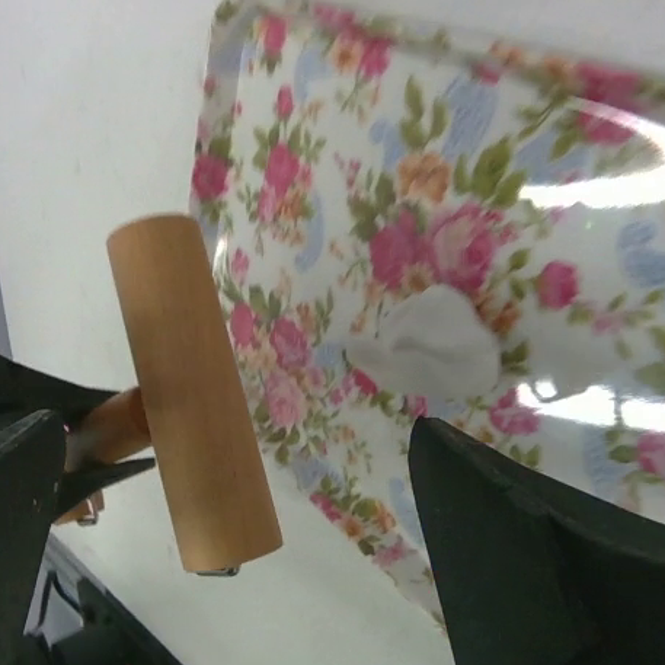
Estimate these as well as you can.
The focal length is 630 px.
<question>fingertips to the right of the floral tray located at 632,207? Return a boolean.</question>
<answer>False</answer>
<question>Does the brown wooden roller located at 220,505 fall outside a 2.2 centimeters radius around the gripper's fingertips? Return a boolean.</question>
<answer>True</answer>
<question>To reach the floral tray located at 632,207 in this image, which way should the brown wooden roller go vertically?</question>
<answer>Up.</answer>
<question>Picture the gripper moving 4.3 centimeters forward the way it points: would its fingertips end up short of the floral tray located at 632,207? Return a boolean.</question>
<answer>True</answer>
